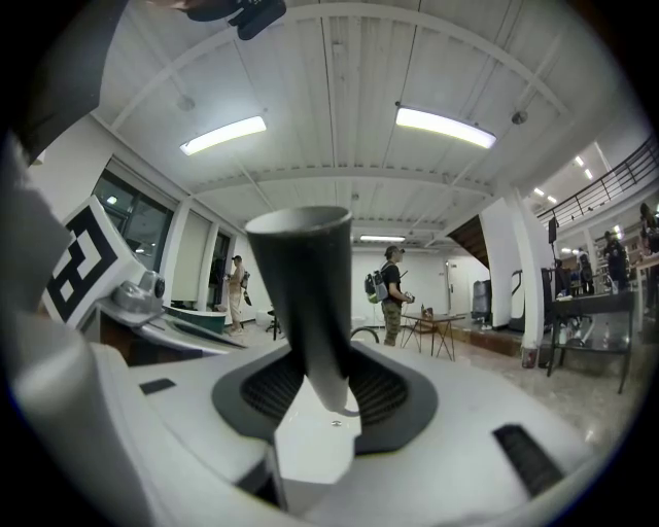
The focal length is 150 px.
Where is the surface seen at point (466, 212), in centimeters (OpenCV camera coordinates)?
(305.4, -106.6, 265.4)

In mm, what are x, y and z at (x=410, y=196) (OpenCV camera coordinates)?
(1662, -1312, 2787)

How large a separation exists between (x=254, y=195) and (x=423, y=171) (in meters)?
3.235

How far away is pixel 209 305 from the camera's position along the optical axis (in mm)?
3636

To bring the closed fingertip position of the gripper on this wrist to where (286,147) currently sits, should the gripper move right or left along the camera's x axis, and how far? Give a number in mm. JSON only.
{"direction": "left", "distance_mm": 577}

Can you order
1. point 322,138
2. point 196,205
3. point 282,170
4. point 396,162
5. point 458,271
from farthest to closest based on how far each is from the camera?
1. point 458,271
2. point 196,205
3. point 282,170
4. point 396,162
5. point 322,138

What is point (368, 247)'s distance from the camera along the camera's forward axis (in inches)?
203.03

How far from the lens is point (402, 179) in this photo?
2112 mm

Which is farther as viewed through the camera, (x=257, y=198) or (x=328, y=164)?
(x=257, y=198)

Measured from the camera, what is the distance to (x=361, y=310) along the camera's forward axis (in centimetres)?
495.2

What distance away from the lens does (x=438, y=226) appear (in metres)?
3.658

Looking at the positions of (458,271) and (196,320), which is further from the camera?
(458,271)

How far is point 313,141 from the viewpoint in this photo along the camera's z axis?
178.7cm

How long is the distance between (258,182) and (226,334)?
136.05 inches

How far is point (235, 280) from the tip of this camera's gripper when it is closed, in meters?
3.946

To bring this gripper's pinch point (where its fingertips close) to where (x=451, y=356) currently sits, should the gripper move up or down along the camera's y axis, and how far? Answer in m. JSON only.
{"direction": "down", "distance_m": 1.576}

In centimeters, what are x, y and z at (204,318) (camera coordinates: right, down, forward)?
(-205.5, 96.0, 209.4)

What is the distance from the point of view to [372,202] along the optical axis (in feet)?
10.316

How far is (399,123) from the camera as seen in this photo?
4.246ft

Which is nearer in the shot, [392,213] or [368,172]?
[368,172]

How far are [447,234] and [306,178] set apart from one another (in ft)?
13.056

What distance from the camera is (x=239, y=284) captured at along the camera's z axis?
3.411 metres

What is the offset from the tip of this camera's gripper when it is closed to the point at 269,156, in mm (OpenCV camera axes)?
(-887, -1640, 1918)

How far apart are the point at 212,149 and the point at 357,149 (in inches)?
85.26

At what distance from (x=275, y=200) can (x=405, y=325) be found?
5.200m

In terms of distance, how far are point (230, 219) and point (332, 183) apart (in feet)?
9.643

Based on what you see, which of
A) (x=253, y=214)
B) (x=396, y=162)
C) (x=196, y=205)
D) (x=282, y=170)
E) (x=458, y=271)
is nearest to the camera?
(x=396, y=162)
